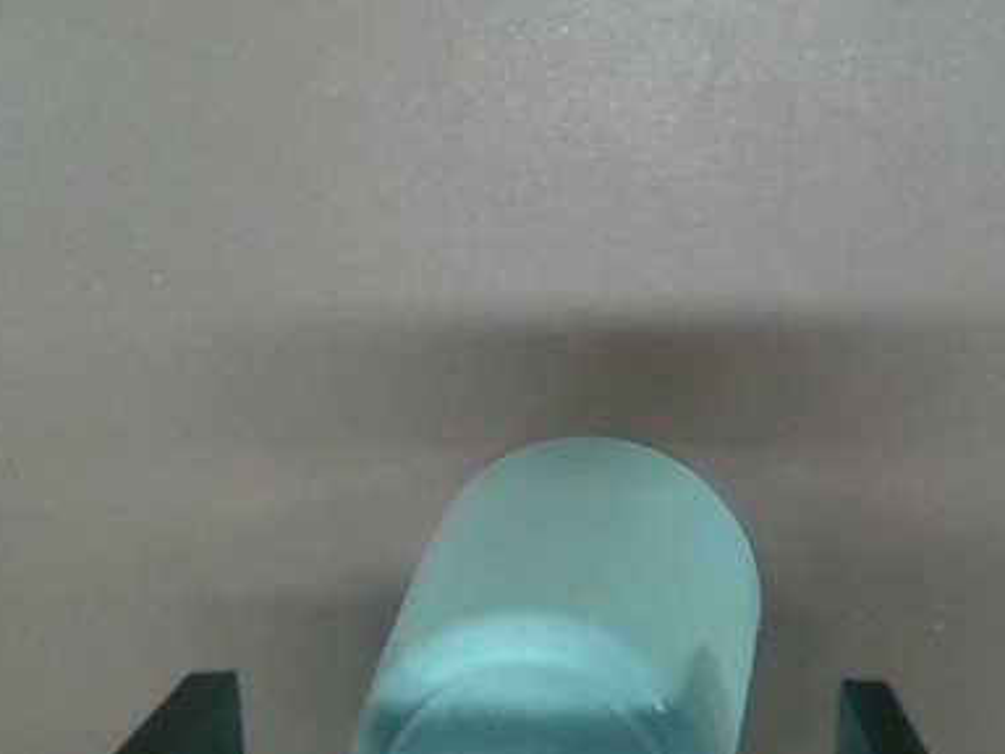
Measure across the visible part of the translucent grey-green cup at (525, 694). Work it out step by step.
Physical size ≈ 5.7 cm
Opposite edges: (379, 665), (738, 737)
Size in pixels = √((738 - 379)² + (737 - 665)²) = 366 px
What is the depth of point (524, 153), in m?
0.219
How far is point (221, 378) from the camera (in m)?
0.230
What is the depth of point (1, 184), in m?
0.228
